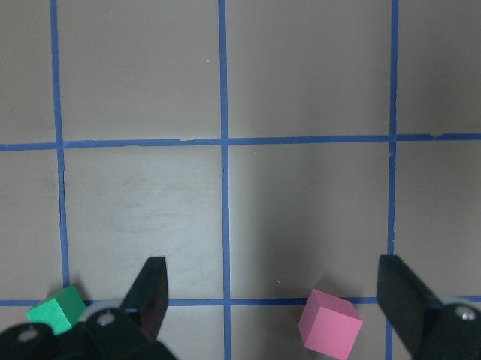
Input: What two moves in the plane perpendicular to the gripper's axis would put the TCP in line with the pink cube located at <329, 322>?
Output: The in-plane displacement from the gripper axis to the pink cube located at <329, 322> amounts to 0.091 m right and 0.209 m down.
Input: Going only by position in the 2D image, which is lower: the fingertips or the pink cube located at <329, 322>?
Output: In the 2D image, the pink cube located at <329, 322> appears lower than the fingertips.
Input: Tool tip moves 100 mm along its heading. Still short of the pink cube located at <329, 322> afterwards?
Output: yes
